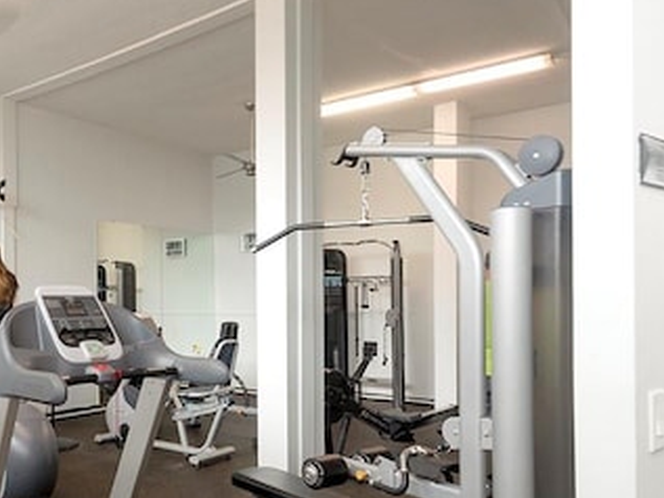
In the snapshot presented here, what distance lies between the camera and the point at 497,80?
600 centimetres

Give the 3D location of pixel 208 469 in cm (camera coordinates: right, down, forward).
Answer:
(-92, 162, 436)

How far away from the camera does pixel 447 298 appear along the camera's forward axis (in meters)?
6.77

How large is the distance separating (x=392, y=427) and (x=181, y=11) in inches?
118

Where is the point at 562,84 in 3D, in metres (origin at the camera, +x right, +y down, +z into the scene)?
(2.01, -1.50, 6.27)

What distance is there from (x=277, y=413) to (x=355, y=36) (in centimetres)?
285

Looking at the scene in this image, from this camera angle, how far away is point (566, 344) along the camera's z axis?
5.13ft

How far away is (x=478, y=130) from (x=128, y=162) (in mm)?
3964

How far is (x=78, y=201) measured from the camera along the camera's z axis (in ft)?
20.5

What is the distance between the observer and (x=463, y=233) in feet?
6.21

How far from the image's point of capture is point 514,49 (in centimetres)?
531

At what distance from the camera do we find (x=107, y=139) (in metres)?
6.69

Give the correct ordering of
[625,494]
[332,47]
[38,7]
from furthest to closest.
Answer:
[332,47]
[38,7]
[625,494]

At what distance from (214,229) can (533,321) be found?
7.15 m

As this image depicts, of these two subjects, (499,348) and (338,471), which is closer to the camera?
(499,348)

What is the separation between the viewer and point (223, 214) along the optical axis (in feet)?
27.5

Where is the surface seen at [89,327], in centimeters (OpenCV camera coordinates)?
(-103, 33, 243)

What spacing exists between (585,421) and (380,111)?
5795mm

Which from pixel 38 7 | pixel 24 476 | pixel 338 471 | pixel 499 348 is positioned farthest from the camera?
pixel 38 7

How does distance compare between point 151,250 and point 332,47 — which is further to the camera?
point 151,250

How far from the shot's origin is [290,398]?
3.59m

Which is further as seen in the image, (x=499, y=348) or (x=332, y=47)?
(x=332, y=47)

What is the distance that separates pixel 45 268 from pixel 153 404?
12.9 feet
